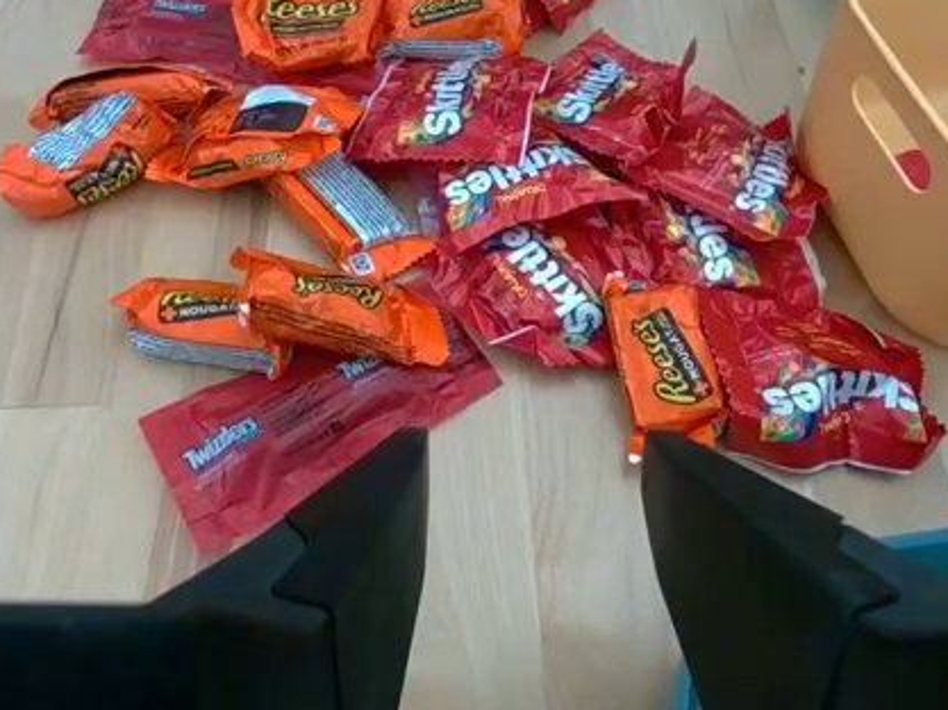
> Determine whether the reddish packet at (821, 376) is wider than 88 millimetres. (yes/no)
no
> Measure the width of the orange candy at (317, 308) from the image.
roughly 25 millimetres
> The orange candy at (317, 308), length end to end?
roughly 70 millimetres
